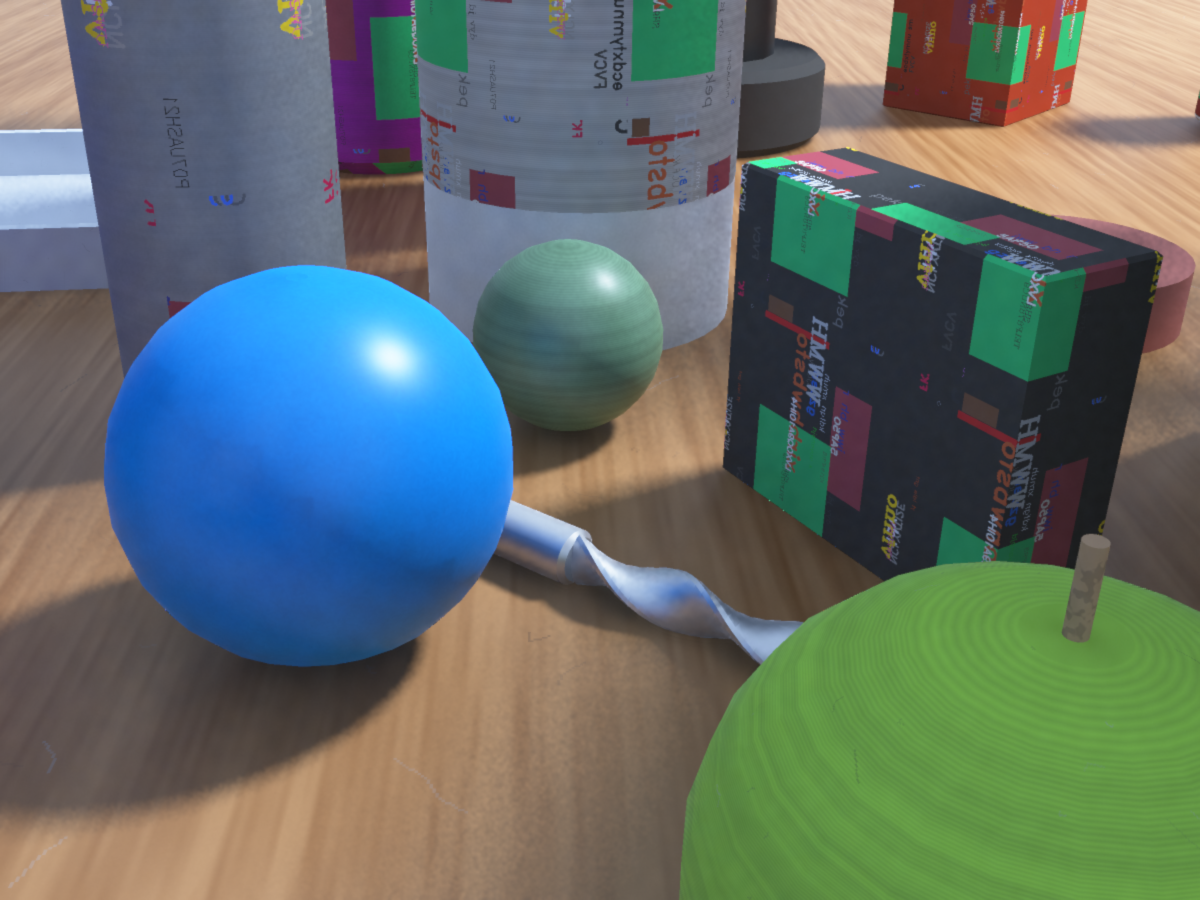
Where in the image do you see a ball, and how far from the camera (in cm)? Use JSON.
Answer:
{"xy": [568, 334], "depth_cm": 28.0}

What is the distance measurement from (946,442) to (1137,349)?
0.04 m

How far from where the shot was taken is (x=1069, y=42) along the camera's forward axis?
24.37 inches

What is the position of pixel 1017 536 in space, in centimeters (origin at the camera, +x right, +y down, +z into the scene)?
(7.2, 1.5, 22.2)

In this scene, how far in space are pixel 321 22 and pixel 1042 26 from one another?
42.5cm

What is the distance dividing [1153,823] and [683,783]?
10.1cm

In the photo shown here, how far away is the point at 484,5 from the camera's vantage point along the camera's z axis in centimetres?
31.1

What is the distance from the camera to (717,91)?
332mm

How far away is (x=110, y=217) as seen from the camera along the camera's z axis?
27.3 centimetres

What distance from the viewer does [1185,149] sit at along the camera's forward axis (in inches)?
22.11

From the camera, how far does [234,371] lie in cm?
18.9

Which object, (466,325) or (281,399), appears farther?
(466,325)

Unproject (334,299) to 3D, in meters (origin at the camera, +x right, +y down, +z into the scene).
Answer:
(-0.041, -0.023, 0.198)

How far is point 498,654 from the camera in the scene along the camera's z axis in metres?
0.23

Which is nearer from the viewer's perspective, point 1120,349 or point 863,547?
point 1120,349

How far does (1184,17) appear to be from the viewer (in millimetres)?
899

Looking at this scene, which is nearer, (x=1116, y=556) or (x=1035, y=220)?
(x=1035, y=220)

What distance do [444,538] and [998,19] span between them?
47.7 centimetres
